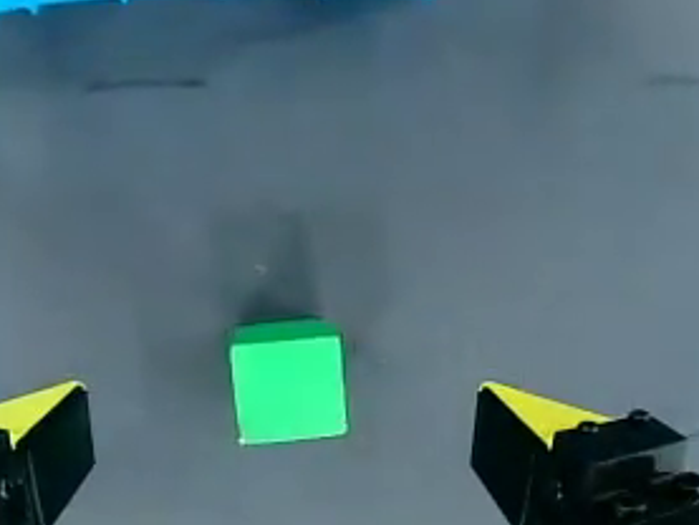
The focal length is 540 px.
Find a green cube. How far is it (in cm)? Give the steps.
Pixel: (288, 374)
Edges: (232, 386), (340, 376)
Size in the image = √((340 - 232)² + (386 - 376)²) = 108 px
True size ≈ 2.8 cm
Depth = focal length · true size / size in the image = 540 · 2.8 / 108 = 14.0 cm
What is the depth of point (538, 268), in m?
0.170
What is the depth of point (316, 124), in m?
0.167
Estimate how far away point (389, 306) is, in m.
0.166
